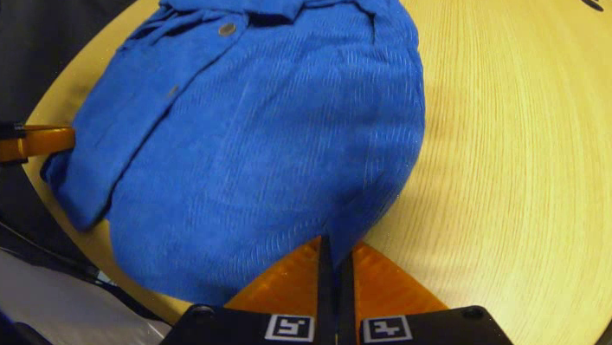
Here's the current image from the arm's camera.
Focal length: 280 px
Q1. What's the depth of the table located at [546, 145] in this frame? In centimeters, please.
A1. approx. 16 centimeters

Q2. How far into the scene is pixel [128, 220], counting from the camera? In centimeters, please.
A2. approx. 20 centimeters

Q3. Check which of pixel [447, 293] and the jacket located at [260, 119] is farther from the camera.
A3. the jacket located at [260, 119]

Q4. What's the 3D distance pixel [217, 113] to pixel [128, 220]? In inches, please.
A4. approx. 5 inches

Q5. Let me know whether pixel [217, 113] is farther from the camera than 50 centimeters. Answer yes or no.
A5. no

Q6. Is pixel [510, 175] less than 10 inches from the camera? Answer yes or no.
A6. yes

